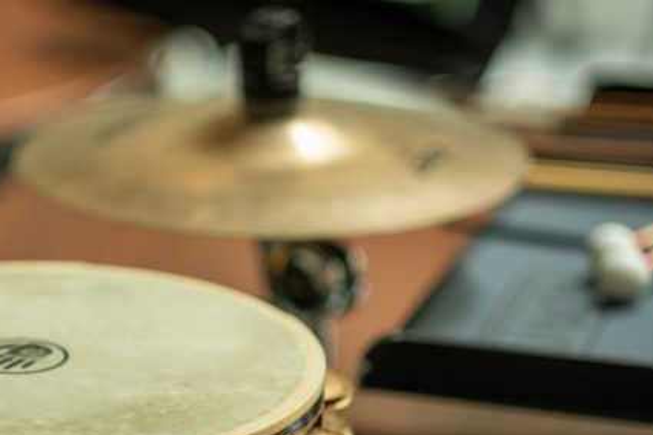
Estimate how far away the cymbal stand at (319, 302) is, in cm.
169.0
